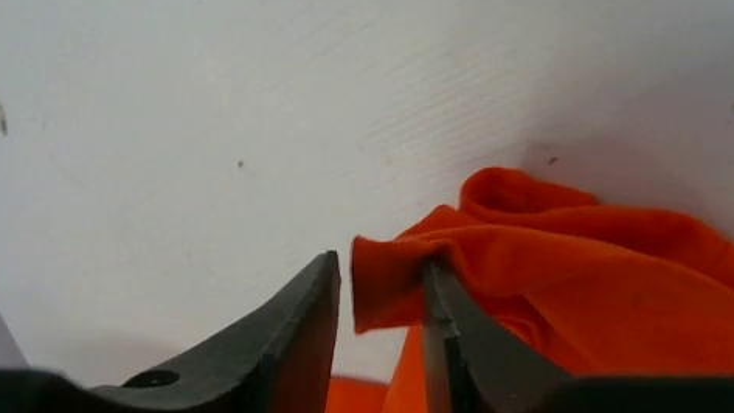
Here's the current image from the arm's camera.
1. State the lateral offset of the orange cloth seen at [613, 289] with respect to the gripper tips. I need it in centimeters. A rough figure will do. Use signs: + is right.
6
